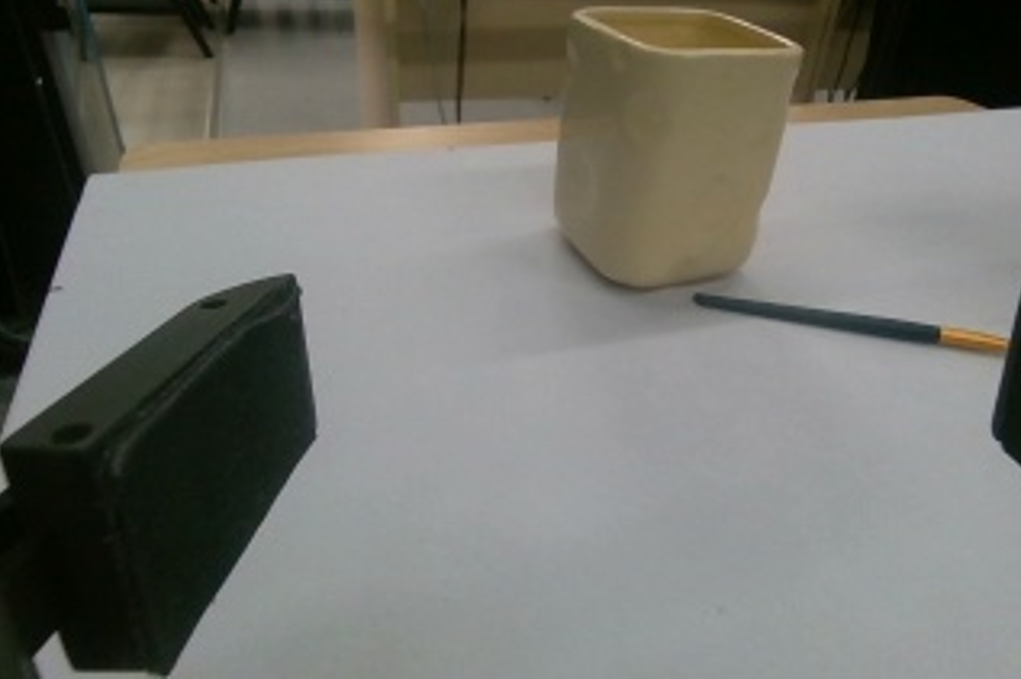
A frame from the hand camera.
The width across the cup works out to 0.10 meters.
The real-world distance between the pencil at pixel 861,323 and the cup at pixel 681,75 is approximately 0.14 meters.
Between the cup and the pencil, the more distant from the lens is the pencil.
